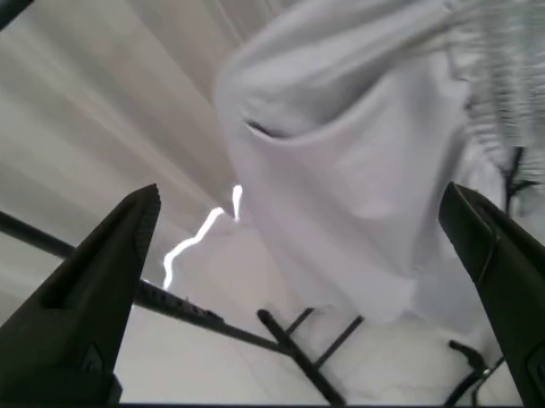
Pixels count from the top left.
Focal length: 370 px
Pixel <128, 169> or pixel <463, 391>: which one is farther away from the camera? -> I think pixel <128, 169>.
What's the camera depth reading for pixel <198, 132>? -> Looks like 1.33 meters.
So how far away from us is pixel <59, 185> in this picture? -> The camera is 1.14 meters from pixel <59, 185>.
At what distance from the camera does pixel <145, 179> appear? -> Depth: 1.29 meters.
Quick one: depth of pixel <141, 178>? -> It's roughly 1.28 meters from the lens.
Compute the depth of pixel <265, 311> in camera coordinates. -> Around 1.29 meters.
